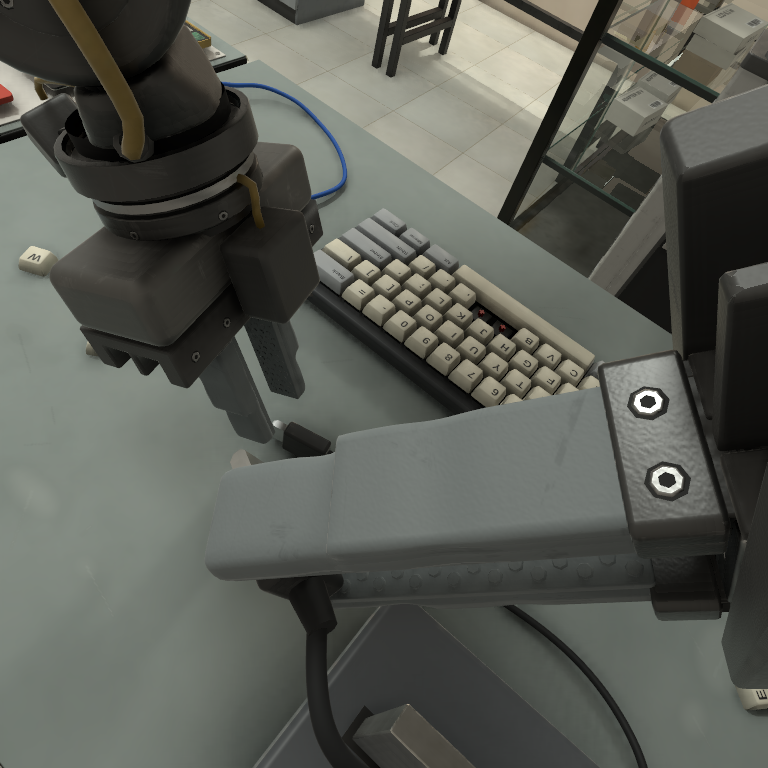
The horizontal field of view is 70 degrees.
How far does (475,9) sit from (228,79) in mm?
2884

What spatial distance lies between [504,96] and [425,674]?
8.494 ft

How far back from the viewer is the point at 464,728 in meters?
0.21

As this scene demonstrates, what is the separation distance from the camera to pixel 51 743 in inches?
9.22

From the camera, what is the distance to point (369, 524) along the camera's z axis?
8.4 cm

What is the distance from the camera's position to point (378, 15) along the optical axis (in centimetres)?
255.3

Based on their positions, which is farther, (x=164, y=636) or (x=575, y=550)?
(x=164, y=636)

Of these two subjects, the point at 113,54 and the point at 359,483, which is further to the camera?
the point at 113,54

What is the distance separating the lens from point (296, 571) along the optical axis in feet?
0.31

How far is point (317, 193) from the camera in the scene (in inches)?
18.24

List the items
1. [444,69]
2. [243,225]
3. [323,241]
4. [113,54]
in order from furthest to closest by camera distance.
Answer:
1. [444,69]
2. [323,241]
3. [243,225]
4. [113,54]

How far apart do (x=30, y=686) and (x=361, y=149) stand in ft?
1.57

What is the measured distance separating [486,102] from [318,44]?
29.20 inches

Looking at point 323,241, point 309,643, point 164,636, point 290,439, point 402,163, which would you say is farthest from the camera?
point 402,163

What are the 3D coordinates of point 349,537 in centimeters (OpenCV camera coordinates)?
(-0.5, 2.4, 8.4)

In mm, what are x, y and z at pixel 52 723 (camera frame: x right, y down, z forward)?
(-144, 148, 238)

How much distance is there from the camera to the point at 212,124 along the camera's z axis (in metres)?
0.18

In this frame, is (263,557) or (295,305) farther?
(295,305)

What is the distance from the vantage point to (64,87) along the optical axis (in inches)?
18.55

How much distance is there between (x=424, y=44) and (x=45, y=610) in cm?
279.2

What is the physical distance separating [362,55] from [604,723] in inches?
100.87

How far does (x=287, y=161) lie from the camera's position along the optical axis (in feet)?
0.77

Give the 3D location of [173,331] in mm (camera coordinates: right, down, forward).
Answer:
(-75, -19, 195)
